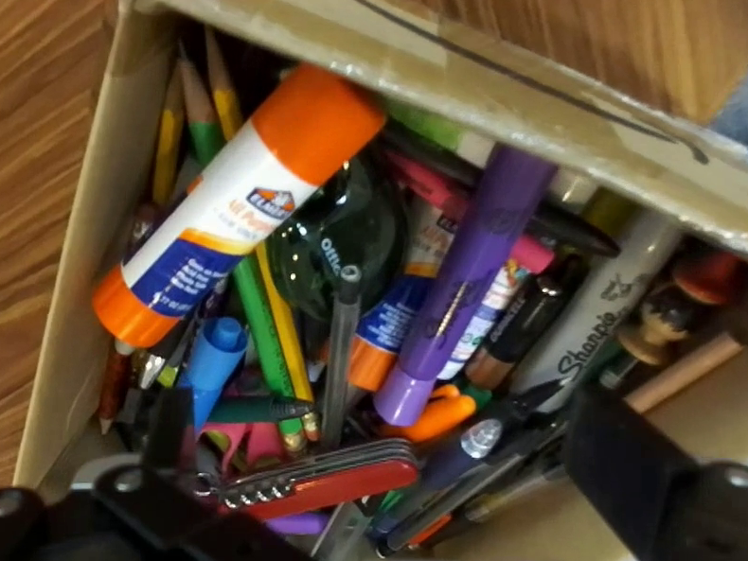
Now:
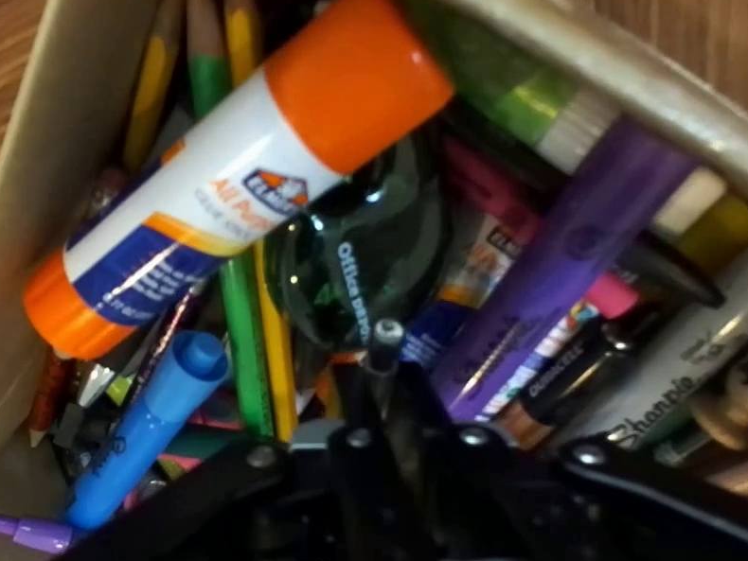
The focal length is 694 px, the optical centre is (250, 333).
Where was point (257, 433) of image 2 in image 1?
[280, 396]
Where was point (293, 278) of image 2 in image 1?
[292, 274]
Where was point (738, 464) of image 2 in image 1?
[654, 375]
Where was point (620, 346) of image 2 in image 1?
[552, 293]
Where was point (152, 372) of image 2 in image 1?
[191, 353]
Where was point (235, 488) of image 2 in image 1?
on the gripper
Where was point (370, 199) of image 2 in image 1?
[339, 202]
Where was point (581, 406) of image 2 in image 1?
[532, 344]
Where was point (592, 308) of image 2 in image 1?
[524, 268]
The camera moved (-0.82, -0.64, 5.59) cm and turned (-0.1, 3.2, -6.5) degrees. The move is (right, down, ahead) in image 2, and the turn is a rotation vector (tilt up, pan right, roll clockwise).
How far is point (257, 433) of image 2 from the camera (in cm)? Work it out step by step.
In image 1: (280, 396)
Lens distortion: small
With the camera's turn undone = (280, 396) rotated by (0.1, -3.2, 6.5) degrees = (234, 396)
Disparity in y = 396 − 433 = -37 px
Pixels from centre = 396 − 333 = 63 px
Depth = (focal length × move down − pixels from centre × move ahead) ÷ disparity = (694 × (-0.64) − 63 × 5.59) ÷ (-37) = (-444.16 − 352.17) ÷ (-37) = -796.33 ÷ (-37) = 21.5 cm
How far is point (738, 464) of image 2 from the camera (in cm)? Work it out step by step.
In image 1: (654, 375)
Lens distortion: small
With the camera's turn undone = (654, 375) rotated by (0.1, -3.2, 6.5) degrees = (597, 415)
Disparity in x = 597 − 738 = -141 px
Pixels from centre = 597 − 250 = 347 px
Depth = (focal length × move right − pixels from centre × move ahead) ÷ disparity = (694 × (-0.82) − 347 × 5.59) ÷ (-141) = (-569.08 − 1939.73) ÷ (-141) = -2508.81 ÷ (-141) = 17.8 cm
